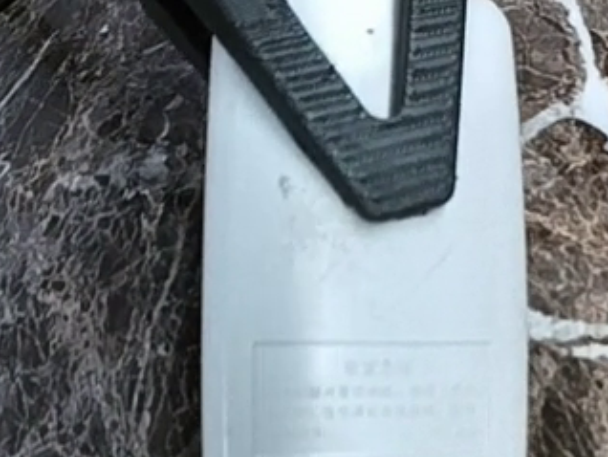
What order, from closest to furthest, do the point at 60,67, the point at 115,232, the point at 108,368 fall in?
1. the point at 108,368
2. the point at 115,232
3. the point at 60,67

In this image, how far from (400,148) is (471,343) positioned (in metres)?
0.032

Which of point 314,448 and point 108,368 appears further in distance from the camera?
point 108,368

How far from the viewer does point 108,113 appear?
22.0cm

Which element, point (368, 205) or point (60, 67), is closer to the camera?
point (368, 205)

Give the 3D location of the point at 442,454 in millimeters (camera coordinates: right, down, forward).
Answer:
(22, 35, 97)

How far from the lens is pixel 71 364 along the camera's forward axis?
17.9 cm

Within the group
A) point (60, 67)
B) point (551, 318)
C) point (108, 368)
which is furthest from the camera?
point (60, 67)

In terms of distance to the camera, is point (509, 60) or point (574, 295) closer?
point (509, 60)

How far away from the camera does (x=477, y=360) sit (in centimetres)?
10.0

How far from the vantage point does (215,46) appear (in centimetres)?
10.8

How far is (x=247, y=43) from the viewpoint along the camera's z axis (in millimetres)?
97

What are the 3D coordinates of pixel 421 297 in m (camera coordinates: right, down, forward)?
(0.018, 0.011, 0.101)

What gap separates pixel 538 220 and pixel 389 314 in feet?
0.251

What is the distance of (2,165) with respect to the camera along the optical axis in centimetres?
22.6

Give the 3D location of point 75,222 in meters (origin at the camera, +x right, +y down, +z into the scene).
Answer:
(-0.073, -0.003, 0.202)

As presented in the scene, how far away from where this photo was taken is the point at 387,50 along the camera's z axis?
10.7 cm

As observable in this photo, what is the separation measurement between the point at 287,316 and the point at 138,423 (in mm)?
87

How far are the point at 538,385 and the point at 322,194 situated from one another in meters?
0.076

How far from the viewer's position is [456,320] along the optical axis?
0.101 meters

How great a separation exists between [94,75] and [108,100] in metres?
0.017

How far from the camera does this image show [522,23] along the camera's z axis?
18.8 centimetres
